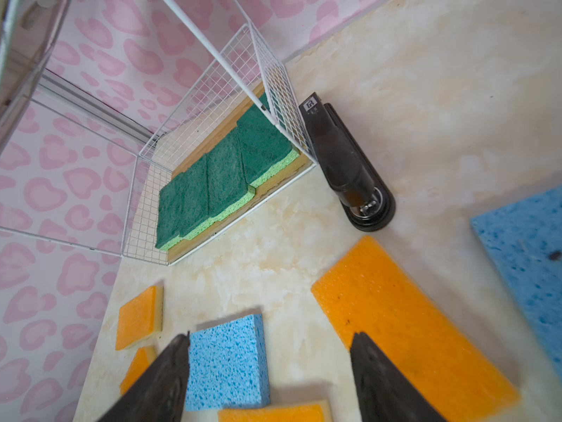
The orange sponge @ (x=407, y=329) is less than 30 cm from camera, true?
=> yes
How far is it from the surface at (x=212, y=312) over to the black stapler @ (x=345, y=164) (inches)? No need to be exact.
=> about 10 in
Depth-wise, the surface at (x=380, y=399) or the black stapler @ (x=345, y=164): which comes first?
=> the surface at (x=380, y=399)
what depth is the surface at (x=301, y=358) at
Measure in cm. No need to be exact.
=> about 22 cm
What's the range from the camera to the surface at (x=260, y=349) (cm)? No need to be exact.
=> about 24 cm
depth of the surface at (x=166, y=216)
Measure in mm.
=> about 391 mm
